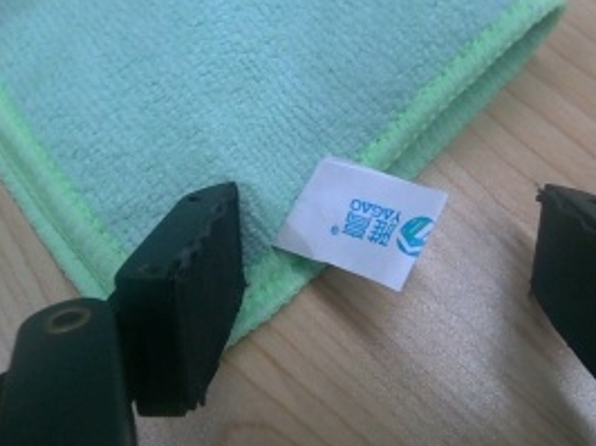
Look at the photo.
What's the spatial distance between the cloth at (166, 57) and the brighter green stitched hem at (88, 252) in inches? 1.7 in
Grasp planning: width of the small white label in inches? 1.0 in
